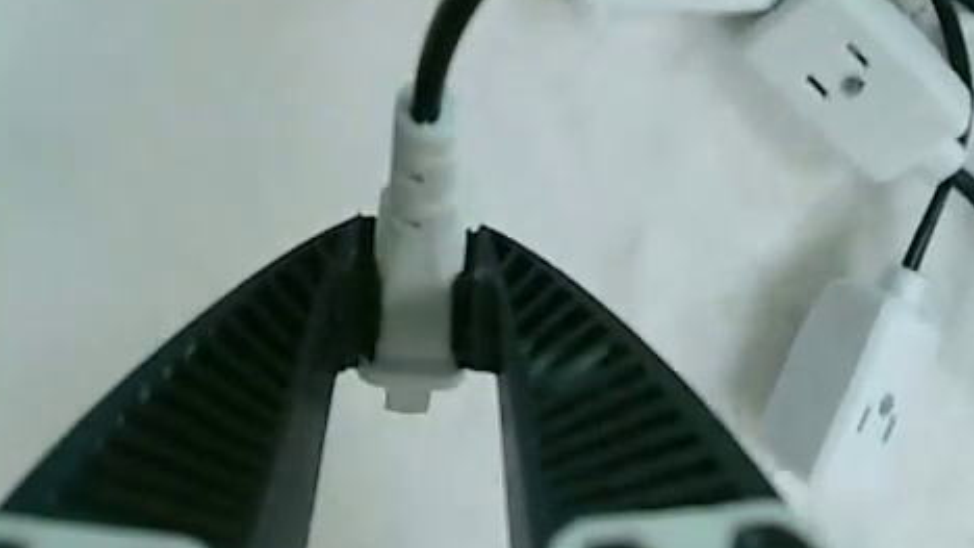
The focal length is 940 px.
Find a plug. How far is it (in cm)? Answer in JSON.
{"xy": [415, 182], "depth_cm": 12.1}
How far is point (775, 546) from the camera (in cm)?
7.7
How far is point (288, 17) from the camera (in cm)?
23.6
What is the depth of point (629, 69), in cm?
24.1
